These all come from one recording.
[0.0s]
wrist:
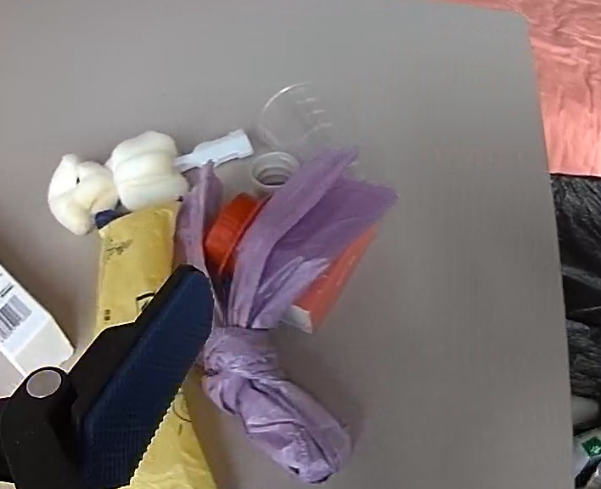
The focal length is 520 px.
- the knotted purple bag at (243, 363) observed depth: 18.4 cm
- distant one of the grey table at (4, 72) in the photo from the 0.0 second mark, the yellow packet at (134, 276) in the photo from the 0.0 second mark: The grey table
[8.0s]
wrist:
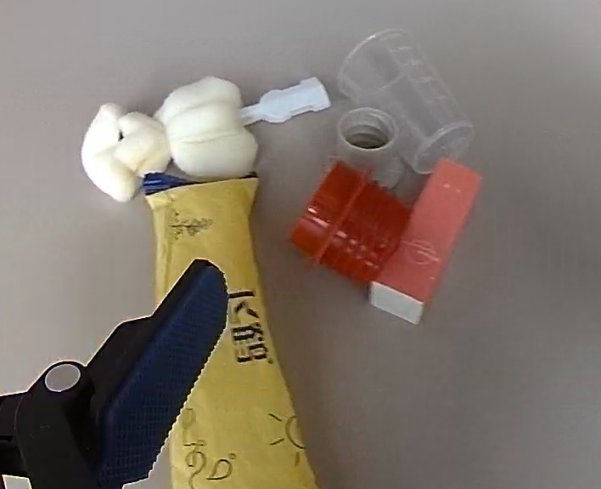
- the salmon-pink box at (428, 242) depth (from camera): 18.6 cm
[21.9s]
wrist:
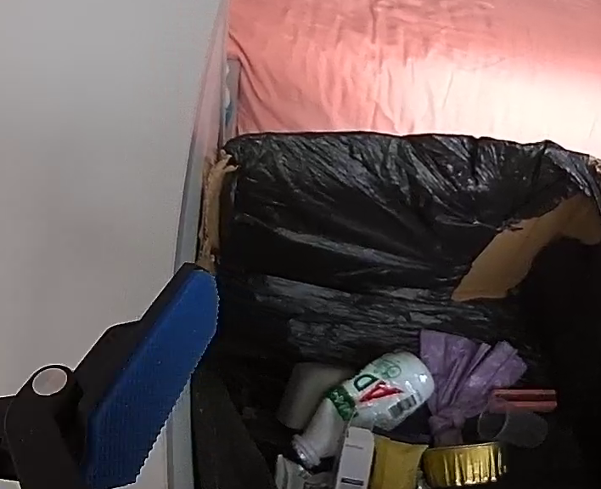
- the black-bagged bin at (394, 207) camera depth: 42.3 cm
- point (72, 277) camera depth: 20.4 cm
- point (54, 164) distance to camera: 23.2 cm
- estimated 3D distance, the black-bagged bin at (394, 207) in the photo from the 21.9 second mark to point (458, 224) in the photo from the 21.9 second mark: 6.2 cm
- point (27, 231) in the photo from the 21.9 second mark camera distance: 21.1 cm
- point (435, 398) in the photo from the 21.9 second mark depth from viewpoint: 48.2 cm
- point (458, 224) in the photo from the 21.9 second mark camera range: 43.7 cm
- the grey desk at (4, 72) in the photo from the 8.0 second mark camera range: 27.0 cm
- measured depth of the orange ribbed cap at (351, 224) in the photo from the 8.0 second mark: 17.1 cm
